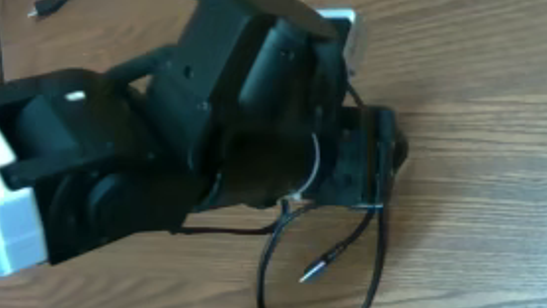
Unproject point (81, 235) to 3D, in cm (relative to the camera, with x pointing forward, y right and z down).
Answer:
(31.2, -8.5, 3.8)

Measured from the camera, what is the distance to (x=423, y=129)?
1.775 feet

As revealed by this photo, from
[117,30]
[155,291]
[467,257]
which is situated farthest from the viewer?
[117,30]

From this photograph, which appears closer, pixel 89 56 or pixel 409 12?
pixel 409 12

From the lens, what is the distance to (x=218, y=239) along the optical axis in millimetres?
604

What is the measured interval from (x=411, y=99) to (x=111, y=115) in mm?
308

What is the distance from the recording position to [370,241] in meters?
0.53

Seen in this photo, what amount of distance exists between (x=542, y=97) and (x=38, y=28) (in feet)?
2.00

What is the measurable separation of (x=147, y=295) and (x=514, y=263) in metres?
0.34

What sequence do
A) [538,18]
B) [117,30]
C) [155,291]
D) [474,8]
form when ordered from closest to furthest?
[538,18], [474,8], [155,291], [117,30]

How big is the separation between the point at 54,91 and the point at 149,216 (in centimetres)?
7.1

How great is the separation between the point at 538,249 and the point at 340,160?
6.77 inches

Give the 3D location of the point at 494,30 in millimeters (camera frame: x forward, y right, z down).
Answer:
(541, 194, -109)

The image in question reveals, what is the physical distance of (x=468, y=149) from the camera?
51.4 centimetres

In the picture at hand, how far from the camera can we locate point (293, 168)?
0.39 m

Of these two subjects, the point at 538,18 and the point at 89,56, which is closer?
the point at 538,18

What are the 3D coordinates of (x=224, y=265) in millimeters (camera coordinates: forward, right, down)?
(590, -41, 101)

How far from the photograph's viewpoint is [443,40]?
0.56 metres

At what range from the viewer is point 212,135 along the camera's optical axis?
13.12 inches

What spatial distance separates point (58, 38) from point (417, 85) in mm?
459

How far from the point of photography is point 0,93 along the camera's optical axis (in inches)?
12.49

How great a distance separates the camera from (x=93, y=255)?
0.67m

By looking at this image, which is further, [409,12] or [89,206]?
[409,12]
